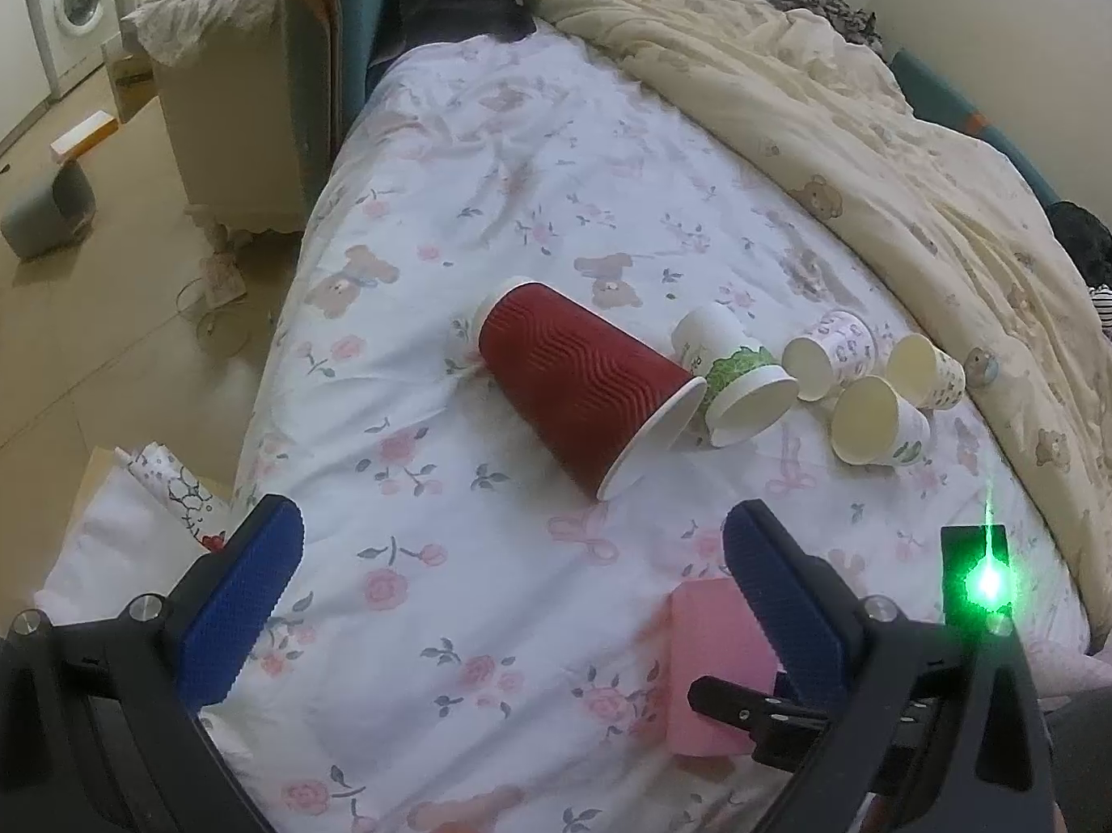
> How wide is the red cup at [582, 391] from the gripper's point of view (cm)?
7.4 cm
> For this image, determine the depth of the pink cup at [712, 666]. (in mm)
200 mm
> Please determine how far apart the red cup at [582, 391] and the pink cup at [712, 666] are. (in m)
0.159 m
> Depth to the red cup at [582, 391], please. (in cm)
24.9 cm
